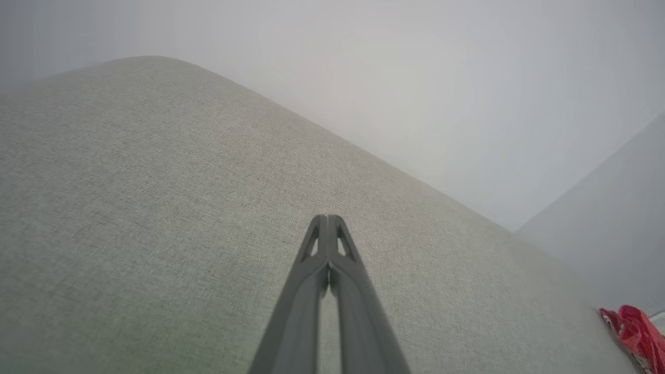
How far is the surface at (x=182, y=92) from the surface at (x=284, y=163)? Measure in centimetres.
~18.2 cm
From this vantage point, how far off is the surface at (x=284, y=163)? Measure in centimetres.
About 31.1 cm from the camera.
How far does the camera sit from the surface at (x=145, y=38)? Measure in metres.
Roughly 0.589 m.
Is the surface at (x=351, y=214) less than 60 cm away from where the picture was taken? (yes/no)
yes
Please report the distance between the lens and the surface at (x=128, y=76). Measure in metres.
Close to 0.327 m.
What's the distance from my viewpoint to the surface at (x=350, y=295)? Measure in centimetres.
Roughly 6.6 cm from the viewpoint.
